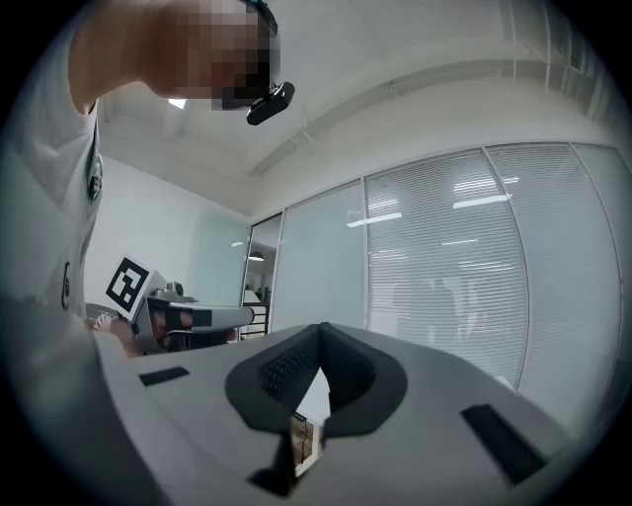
Report the depth value at the point at (239, 160). I need it in cm.

231.3

If you stretched a string from the point at (366, 314) straight to the point at (196, 328), how long would it be? I need it in cm.

105.9

Seen from the camera, which is farther off, the point at (426, 341) or the point at (366, 314)?

point at (366, 314)

please estimate depth for the point at (407, 217)
I need it in cm.

97.7

For my depth test, please say which of the point at (322, 227) and the point at (409, 253) is the farther object.

point at (322, 227)

For this image, determine the depth of the point at (196, 328). I need it in cm.

11.9

The point at (426, 341) from the point at (239, 160), distance? I need it in cm.

344.4

